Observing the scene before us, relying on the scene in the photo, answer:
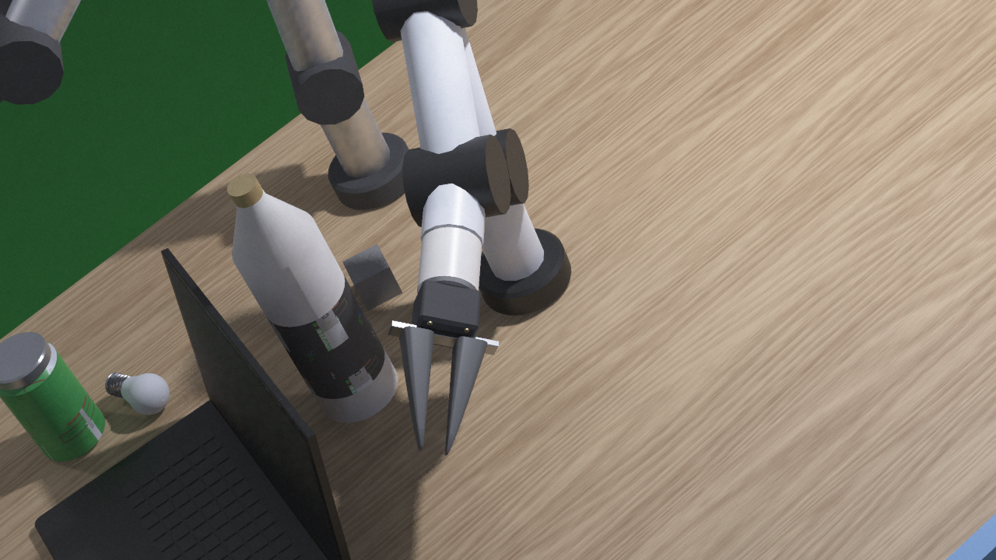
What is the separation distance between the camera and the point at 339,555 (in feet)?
5.96

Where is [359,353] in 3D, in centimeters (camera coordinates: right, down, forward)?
(-14.0, 7.4, 195.7)

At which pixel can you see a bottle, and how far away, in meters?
(310, 304), 1.888 meters

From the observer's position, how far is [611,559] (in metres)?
1.79

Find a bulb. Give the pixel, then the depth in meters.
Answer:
(140,391), 2.082 meters

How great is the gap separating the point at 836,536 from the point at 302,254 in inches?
22.25

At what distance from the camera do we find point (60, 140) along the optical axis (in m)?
3.92

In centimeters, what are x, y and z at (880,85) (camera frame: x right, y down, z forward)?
(41.6, -21.2, 210.5)

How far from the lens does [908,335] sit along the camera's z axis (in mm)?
1860

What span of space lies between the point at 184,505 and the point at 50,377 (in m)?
0.20

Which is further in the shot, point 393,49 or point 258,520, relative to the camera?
point 393,49

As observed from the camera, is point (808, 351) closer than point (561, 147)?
Yes

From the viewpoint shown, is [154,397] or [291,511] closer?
[291,511]

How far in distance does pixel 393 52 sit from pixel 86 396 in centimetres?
61.2

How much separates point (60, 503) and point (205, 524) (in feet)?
0.61

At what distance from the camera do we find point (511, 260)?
6.581ft

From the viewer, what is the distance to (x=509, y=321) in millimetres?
2039

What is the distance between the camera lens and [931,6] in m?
2.17

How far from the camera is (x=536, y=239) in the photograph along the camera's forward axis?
6.628ft
